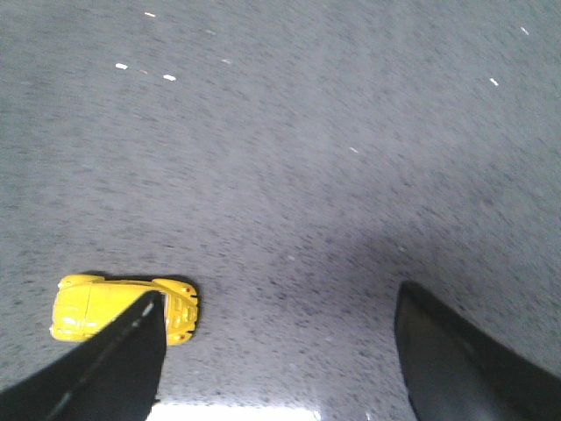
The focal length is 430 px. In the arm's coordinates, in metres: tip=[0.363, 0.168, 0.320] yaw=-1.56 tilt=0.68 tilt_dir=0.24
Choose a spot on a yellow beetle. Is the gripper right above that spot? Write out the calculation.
Yellow beetle: at (90, 300)
Going straight down, the gripper lands at: (338, 328)
Error right in the image: about -0.169 m
Error up in the image: about 0.021 m
Image right, in the arm's axes = (cos(yaw), sin(yaw)) = (cos(-1.56), sin(-1.56)) = (0.011, -1.000)
Image up, in the arm's axes = (-sin(yaw), cos(yaw)) = (1.000, 0.011)
Move = error right * image right + error up * image up = -0.169 * (0.011, -1.000) + 0.021 * (1.000, 0.011) = (0.019, 0.169) m
Goal = tip + move = (0.363, 0.168) + (0.019, 0.169) = (0.382, 0.337) m
Distance to move = sqrt(0.019^2 + 0.169^2) = 0.170 m
Lined up (within 0.02 m)? 0.170 >= 0.02, so no
